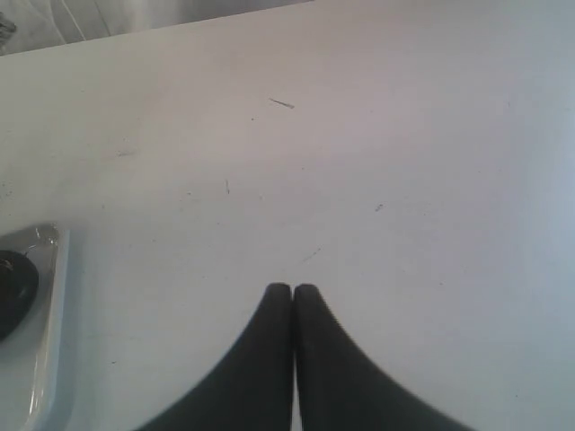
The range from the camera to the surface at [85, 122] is 48.4 cm.
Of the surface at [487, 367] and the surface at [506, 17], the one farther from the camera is the surface at [506, 17].
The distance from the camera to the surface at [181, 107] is 46.3 cm.
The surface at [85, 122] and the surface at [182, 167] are 16.6 cm apart.
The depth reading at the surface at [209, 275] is 30.1 cm.
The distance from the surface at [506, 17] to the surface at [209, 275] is 40.7 cm.
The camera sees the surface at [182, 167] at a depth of 39.2 cm.
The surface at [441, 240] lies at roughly 28.1 cm from the camera.
